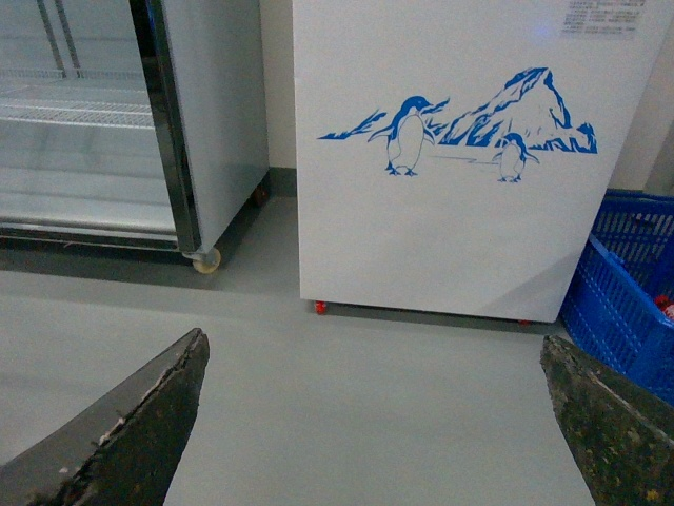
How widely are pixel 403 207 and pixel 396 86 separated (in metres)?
0.20

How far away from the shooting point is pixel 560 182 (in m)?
0.67

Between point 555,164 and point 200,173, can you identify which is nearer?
point 555,164

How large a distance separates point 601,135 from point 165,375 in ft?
2.37

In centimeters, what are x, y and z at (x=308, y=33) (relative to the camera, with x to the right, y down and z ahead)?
(-4.3, -33.5, 62.0)

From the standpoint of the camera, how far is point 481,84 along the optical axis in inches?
24.58

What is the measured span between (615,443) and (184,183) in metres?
0.84

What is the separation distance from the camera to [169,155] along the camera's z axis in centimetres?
78.3

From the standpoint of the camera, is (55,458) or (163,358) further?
(163,358)

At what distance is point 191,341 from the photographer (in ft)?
0.30

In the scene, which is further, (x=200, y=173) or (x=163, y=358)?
(x=200, y=173)

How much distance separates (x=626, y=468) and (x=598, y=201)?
71.9 centimetres

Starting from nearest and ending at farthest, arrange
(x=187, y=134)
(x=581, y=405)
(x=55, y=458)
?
(x=55, y=458)
(x=581, y=405)
(x=187, y=134)

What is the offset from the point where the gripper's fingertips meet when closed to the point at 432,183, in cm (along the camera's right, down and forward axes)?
(15.0, -14.6, 59.7)

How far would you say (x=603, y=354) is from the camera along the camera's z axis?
0.72m

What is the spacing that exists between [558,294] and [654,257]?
1.062 ft

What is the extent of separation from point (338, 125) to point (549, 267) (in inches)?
17.68

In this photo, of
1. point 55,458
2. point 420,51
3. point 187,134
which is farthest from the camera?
point 187,134

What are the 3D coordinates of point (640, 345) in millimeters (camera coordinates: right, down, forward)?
(473, 134, 647)

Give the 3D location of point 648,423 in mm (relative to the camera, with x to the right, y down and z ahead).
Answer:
(52, 27, 70)

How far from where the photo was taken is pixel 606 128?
61.8cm

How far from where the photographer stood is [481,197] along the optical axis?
69.8cm

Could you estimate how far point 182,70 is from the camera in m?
0.74

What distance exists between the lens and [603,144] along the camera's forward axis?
0.63 metres

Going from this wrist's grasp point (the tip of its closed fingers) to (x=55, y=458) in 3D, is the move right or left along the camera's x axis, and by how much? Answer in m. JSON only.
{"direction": "left", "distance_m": 0.050}

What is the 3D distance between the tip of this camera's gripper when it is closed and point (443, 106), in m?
0.62

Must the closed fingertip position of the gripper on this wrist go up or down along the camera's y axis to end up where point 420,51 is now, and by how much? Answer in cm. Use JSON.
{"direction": "up", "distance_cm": 32.7}
